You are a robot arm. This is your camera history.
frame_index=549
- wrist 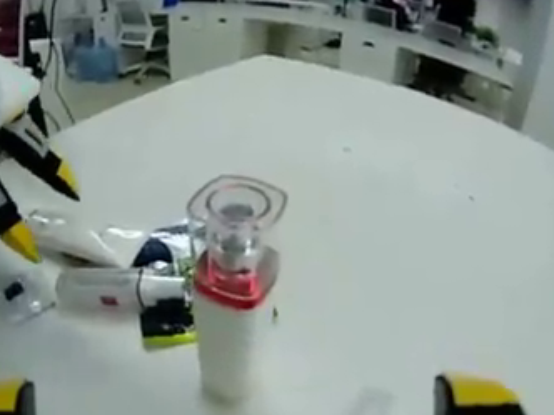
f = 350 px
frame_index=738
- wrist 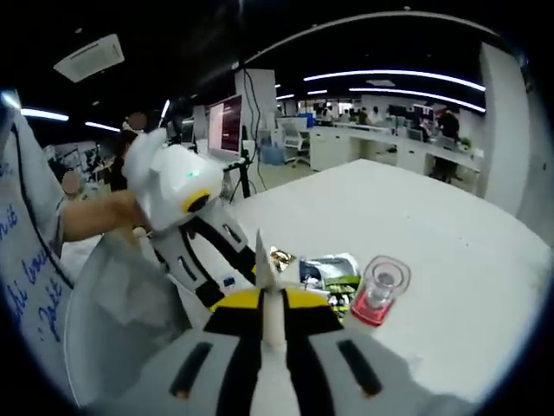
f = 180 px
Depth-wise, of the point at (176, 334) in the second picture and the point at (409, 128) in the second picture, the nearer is the point at (176, 334) in the second picture.
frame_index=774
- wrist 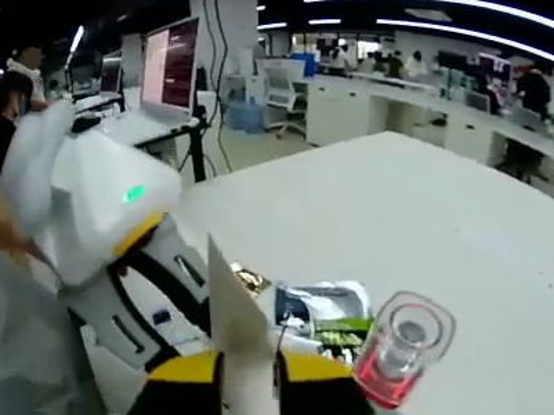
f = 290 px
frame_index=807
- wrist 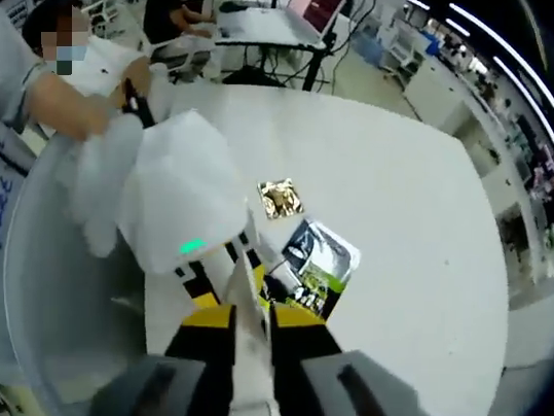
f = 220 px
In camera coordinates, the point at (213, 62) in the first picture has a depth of 274.7 centimetres.
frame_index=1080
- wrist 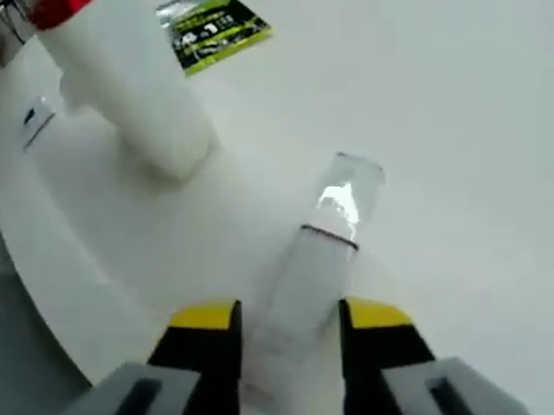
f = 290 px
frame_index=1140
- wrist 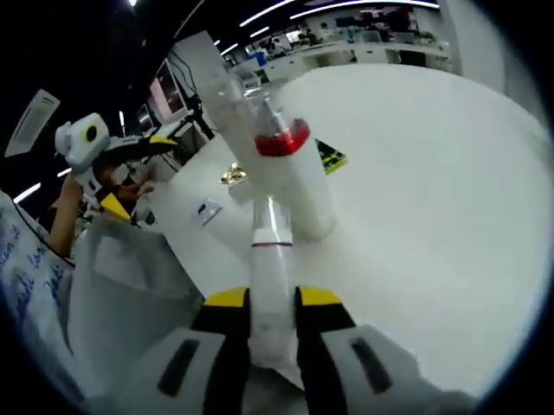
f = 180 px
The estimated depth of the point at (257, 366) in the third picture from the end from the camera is 23.3 centimetres.
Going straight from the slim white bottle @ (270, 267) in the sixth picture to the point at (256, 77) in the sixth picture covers 351.8 centimetres.
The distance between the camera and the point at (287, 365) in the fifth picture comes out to 12.4 centimetres.
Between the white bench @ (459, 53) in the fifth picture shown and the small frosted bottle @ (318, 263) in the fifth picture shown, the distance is 20.5 centimetres.
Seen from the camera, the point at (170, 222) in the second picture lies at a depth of 12.9 centimetres.
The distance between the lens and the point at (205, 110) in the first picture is 67.2 centimetres.
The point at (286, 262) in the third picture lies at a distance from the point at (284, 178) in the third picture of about 29.1 centimetres.
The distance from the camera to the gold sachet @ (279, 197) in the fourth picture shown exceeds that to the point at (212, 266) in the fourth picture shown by 7.1 centimetres.
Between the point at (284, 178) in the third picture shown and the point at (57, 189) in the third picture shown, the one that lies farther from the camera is the point at (284, 178) in the third picture shown.
